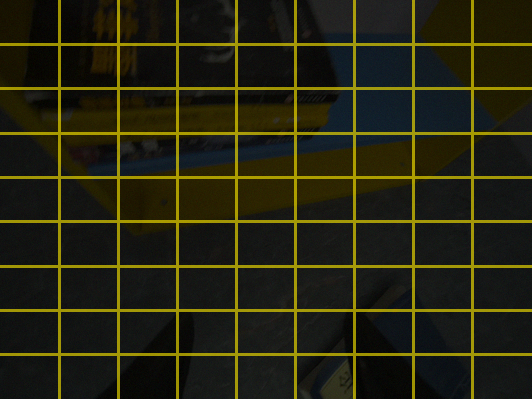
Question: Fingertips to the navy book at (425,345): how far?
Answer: ~0.306 m.

